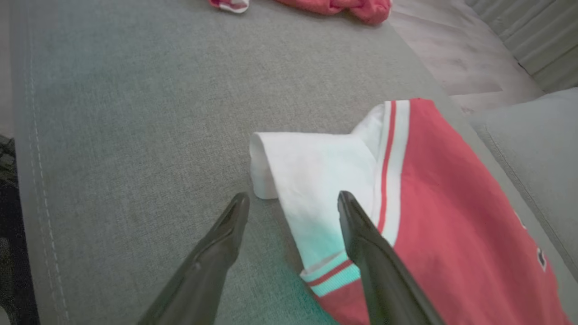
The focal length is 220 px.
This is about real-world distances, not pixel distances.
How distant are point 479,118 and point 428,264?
513 millimetres

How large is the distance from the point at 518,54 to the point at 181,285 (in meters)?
3.902

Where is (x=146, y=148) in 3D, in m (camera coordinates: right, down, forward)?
(-0.090, -0.020, 0.138)

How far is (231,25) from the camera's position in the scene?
0.656 ft

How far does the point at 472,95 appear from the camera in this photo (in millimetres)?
1360

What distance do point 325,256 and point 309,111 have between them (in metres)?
0.119

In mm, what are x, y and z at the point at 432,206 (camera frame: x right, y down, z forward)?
(94, 17, 145)

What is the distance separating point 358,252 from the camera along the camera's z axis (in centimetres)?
8.0

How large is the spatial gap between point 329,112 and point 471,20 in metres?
3.377

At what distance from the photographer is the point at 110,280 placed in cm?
10.9

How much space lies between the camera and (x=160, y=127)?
145 mm

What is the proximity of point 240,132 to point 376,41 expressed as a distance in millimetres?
245

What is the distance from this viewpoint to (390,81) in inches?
9.81

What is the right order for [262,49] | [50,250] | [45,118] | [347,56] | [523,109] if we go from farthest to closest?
1. [523,109]
2. [347,56]
3. [262,49]
4. [45,118]
5. [50,250]

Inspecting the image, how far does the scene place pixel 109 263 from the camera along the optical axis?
0.112 m

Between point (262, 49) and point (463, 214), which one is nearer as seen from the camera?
point (463, 214)

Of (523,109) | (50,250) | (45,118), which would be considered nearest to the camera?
(50,250)

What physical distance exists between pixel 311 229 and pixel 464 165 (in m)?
0.119

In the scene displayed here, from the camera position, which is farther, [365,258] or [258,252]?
[258,252]

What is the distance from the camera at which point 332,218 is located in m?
0.117

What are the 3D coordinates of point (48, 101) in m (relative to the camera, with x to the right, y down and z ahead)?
(-0.155, -0.051, 0.135)

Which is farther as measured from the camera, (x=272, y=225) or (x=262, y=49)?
(x=262, y=49)

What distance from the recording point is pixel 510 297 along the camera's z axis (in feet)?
0.425
